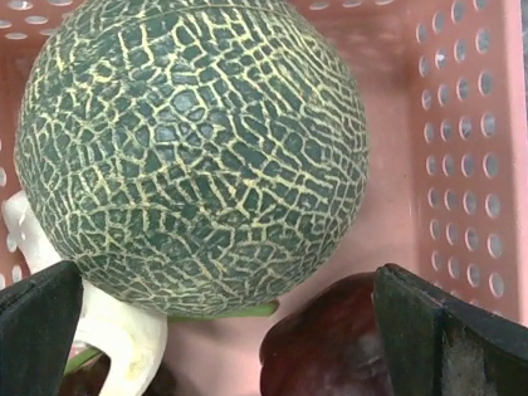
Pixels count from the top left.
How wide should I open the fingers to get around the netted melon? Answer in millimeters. Best guess: 100 mm.
